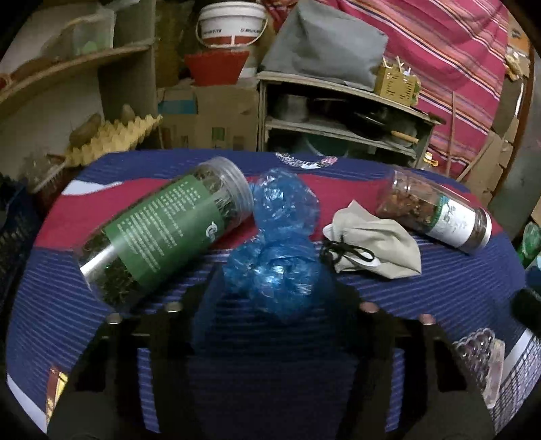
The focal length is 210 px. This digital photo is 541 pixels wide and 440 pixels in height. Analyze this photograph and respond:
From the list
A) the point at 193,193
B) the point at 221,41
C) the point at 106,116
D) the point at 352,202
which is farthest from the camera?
the point at 221,41

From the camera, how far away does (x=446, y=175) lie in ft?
3.647

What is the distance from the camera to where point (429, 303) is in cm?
12.8

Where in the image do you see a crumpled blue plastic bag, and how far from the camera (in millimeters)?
[276, 244], 125 millimeters

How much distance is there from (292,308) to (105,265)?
10.8cm

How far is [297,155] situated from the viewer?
0.825ft

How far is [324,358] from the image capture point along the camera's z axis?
104 mm

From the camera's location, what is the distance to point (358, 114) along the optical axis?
2.381ft

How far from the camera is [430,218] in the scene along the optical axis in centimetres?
16.3

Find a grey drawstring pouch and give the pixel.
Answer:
(375, 242)

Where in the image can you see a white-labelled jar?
(436,216)

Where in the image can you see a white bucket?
(232,24)

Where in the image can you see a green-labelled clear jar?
(162, 230)

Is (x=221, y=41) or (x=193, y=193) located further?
(x=221, y=41)

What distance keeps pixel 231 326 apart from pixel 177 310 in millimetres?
56

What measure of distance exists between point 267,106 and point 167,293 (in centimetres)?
82.6

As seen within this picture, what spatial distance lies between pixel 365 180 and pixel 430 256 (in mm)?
116

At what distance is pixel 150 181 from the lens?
0.639 ft

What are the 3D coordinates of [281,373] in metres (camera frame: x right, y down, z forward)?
(0.006, 0.092, 0.097)

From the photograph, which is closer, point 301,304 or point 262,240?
point 301,304

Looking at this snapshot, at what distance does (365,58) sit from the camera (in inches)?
22.23

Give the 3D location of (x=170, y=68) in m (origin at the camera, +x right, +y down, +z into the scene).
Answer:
(-0.384, -0.567, 0.586)
